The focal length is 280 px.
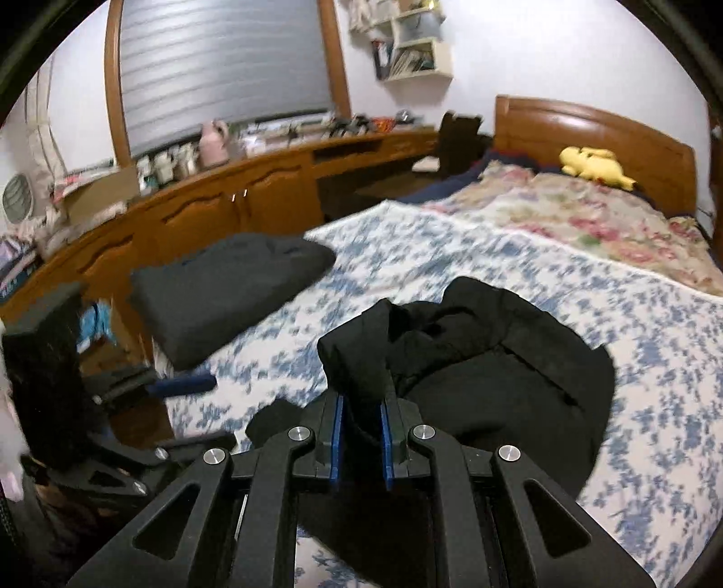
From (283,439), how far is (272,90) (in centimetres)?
206.9

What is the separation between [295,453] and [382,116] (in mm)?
2485

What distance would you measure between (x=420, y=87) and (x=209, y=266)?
2.17m

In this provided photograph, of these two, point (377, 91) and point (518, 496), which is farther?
point (377, 91)

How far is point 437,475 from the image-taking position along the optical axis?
0.200ft

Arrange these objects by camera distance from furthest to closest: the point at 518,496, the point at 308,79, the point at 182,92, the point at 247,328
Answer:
the point at 308,79 → the point at 182,92 → the point at 247,328 → the point at 518,496

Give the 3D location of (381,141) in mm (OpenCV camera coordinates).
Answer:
(113, -1053, 1697)

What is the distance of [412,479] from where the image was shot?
0.217 feet

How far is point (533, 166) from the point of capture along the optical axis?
4.921ft

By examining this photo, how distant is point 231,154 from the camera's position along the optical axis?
4.247ft

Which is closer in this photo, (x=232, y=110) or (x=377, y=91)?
(x=232, y=110)

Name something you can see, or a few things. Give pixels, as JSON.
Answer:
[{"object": "black garment", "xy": [497, 375]}]

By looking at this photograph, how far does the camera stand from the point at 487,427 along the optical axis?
0.575 feet

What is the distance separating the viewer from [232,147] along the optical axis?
4.198 feet

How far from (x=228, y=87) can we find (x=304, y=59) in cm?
58.6

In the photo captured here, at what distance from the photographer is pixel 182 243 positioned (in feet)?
3.36

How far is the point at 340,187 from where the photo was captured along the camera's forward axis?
165.3 cm

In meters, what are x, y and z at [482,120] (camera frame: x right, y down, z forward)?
(0.842, -1.293, 1.649)
